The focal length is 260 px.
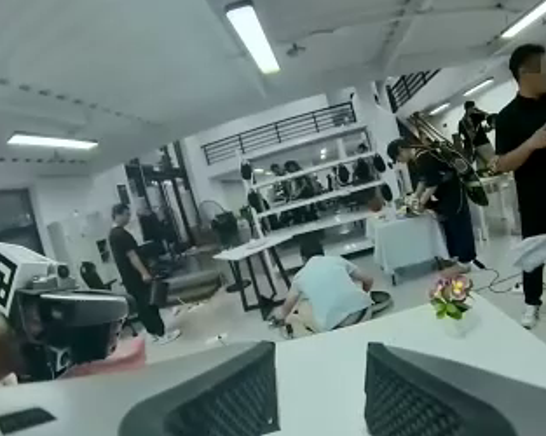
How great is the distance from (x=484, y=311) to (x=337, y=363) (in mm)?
417

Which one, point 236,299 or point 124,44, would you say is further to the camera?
point 236,299

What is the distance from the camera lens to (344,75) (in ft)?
12.676

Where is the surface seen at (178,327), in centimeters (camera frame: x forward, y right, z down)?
(332.0, -126.6, 140.9)

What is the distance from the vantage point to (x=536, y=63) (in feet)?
2.684

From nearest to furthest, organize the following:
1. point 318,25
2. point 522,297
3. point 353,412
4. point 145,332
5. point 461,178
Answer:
point 353,412 < point 522,297 < point 461,178 < point 318,25 < point 145,332

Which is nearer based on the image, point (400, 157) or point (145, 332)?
point (400, 157)

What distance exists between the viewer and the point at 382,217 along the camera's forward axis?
8.688 ft

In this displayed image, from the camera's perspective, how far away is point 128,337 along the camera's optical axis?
3.346 meters

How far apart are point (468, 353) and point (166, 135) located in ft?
16.543

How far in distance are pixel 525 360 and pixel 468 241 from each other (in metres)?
2.271

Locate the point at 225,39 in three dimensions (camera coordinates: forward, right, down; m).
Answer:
(2.235, -0.498, -1.667)

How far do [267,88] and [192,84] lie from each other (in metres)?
1.275

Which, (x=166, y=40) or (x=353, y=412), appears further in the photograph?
(x=166, y=40)

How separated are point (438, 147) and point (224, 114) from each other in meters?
3.457

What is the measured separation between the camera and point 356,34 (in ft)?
9.293

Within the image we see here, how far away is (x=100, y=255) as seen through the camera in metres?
4.547

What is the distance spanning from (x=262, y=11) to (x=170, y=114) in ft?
8.159

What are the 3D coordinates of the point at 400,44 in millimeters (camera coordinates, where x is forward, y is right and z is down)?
(2829, 1589, -2332)

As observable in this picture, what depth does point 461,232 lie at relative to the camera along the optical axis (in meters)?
2.118

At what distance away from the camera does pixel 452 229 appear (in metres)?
2.172

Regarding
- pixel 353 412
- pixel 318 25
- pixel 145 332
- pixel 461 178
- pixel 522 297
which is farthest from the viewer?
pixel 145 332

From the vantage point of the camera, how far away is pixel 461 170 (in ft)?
6.591
